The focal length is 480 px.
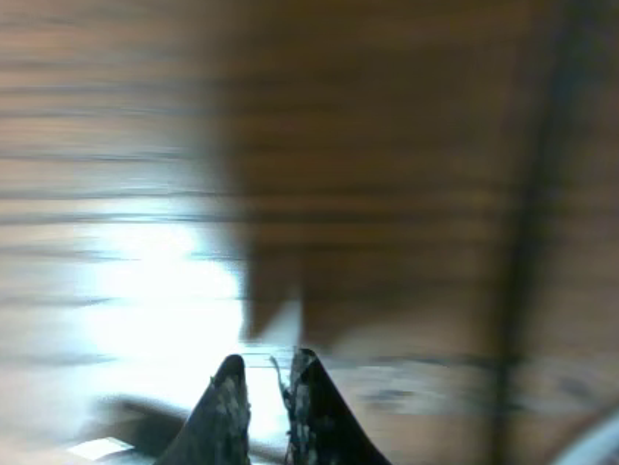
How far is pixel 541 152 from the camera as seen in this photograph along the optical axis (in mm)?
91

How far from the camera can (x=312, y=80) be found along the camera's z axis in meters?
0.085

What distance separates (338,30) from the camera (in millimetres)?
82

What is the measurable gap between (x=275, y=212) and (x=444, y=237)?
0.110ft

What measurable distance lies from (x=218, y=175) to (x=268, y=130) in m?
0.013

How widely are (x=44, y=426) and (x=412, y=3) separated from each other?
128mm

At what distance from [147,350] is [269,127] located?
5.9 centimetres

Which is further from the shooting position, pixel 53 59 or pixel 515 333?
pixel 515 333

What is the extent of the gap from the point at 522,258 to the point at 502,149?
0.92 inches

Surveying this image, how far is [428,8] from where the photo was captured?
8.1 centimetres

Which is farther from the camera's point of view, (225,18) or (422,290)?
(422,290)

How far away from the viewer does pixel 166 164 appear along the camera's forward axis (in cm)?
9.0

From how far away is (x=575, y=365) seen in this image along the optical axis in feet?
0.358

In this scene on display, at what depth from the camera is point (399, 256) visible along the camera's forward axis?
3.87 inches

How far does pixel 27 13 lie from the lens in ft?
0.258

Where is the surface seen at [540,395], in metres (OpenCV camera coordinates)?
(0.051, 0.036, 0.112)

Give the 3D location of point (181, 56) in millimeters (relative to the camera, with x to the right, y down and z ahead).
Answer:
(-23, -31, 82)

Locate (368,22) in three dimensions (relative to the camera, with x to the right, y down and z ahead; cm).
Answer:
(1.0, -3.5, 8.1)

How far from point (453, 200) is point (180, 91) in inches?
2.17

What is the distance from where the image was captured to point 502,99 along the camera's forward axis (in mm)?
87
